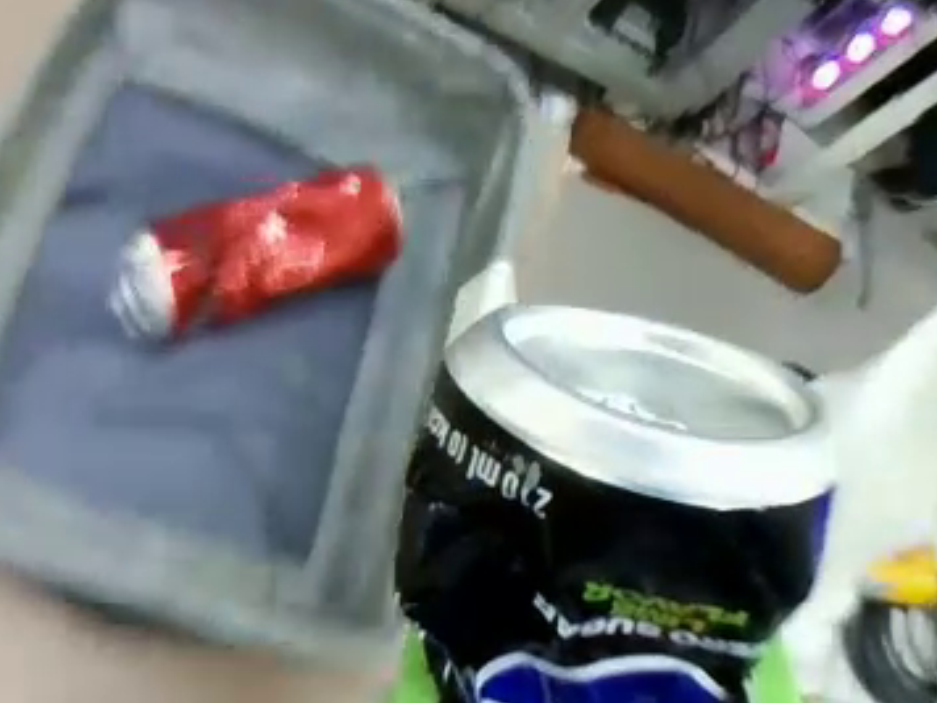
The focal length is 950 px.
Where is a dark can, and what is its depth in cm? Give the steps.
Position in the image: (611, 630)
Edge pixels: (398, 596), (751, 684)
Apparent size = √((751 − 398)² + (684 − 596)²) = 364 px
Physical size ≈ 4.5 cm
Depth = focal length × physical size / apparent size = 950 × 4.5 / 364 = 11.7 cm
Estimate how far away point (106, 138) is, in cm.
42.9
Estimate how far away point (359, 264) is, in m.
0.454
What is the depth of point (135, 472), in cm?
40.1
